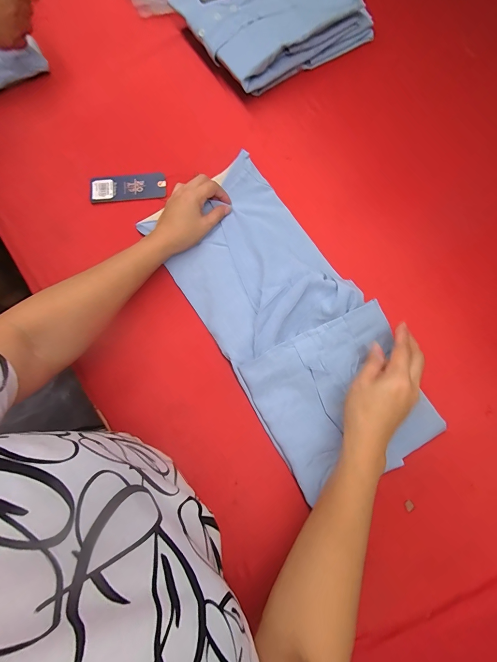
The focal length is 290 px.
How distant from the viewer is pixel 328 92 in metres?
0.505

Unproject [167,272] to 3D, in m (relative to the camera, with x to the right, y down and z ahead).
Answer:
(-0.122, -0.087, 0.440)

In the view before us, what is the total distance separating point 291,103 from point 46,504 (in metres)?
0.624

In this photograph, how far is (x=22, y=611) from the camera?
0.150 meters

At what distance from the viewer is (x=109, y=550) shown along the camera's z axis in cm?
19.9

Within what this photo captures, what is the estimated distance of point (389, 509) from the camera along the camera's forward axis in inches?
15.25

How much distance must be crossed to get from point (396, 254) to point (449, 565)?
445 mm

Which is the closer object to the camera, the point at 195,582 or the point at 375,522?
the point at 195,582

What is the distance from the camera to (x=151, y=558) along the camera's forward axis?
0.696 feet

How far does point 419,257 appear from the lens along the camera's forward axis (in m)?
0.495

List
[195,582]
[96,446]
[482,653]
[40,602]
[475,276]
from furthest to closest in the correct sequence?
1. [475,276]
2. [482,653]
3. [96,446]
4. [195,582]
5. [40,602]

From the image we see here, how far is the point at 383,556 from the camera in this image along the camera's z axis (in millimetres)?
371

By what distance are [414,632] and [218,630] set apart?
307 mm

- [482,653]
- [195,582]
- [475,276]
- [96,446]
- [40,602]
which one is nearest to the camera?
[40,602]

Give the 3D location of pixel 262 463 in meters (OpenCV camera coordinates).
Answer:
(0.019, 0.181, 0.400)

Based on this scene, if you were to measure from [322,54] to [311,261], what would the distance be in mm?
381

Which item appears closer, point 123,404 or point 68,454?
point 68,454

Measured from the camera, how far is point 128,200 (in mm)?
475

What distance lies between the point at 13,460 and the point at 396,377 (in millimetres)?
327

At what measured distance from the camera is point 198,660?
0.180 meters

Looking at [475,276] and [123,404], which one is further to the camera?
[475,276]

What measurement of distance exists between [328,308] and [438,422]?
0.212 metres

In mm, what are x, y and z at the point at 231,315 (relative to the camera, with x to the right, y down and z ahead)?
(-24, -21, 411)
